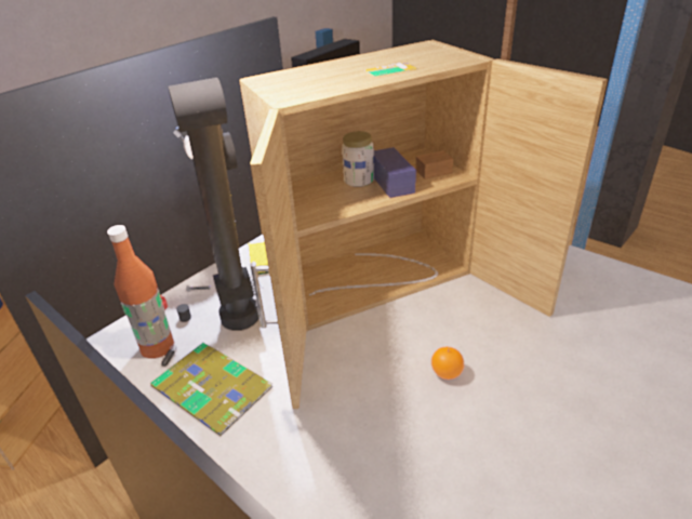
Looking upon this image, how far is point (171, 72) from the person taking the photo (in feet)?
4.727

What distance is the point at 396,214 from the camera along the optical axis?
1359mm

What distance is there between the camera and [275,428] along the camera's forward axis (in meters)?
0.938

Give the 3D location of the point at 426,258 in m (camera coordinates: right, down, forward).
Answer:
(0.199, -0.001, 1.322)

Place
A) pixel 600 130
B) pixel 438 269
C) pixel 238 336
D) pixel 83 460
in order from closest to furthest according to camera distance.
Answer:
pixel 238 336, pixel 438 269, pixel 83 460, pixel 600 130

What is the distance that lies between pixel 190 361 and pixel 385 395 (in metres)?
0.406

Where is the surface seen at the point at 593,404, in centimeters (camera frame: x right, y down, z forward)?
(43.4, 25.7, 95.7)

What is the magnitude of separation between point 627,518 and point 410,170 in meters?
0.678

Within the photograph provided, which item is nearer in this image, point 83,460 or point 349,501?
point 349,501

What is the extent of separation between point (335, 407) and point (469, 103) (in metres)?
0.658

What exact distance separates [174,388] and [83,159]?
701 millimetres

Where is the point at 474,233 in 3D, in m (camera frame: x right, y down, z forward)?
(0.290, -0.060, 1.216)

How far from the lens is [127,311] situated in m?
1.025

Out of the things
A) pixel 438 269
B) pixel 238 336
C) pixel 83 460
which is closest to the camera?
pixel 238 336

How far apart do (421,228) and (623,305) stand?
1.646 feet

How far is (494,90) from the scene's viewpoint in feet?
3.345

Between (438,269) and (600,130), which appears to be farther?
(600,130)

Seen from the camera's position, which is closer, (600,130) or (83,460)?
(83,460)

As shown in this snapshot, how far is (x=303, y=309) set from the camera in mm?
1096

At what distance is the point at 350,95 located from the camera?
906 mm

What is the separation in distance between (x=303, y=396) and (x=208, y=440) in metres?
0.191

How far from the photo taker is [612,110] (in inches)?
77.87

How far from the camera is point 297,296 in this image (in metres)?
1.015
